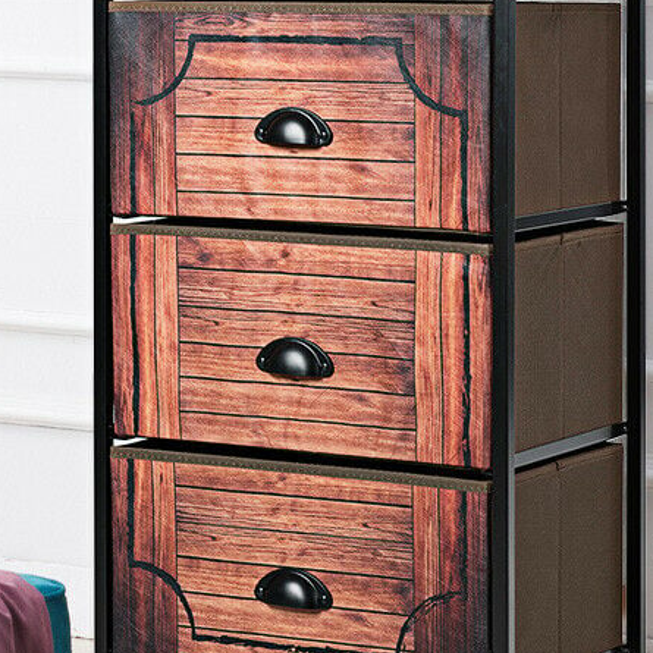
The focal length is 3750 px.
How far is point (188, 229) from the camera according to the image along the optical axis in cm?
501

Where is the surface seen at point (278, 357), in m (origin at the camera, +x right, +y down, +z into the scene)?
(-0.06, 0.04, 4.92)

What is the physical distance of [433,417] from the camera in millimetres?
4784

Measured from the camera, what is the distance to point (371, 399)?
15.9 feet

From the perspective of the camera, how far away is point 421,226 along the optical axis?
4.74m

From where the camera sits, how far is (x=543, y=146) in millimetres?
4876

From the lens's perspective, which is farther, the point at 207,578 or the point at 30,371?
the point at 30,371

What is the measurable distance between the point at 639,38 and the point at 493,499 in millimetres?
772

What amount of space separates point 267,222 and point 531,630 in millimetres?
640

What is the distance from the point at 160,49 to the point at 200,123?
12cm

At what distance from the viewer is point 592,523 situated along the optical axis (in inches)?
203

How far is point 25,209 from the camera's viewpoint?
6055mm

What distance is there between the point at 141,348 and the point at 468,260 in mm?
611

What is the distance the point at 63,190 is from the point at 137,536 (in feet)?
3.22

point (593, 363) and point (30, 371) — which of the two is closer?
point (593, 363)

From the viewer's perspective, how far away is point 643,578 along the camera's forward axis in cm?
524

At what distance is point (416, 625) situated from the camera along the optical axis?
15.9ft

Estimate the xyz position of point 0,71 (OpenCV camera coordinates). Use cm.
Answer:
(-52, -41, 600)

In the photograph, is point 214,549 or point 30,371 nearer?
point 214,549

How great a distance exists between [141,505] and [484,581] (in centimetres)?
61

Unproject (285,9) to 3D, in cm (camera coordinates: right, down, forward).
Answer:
(-5, -41, 485)
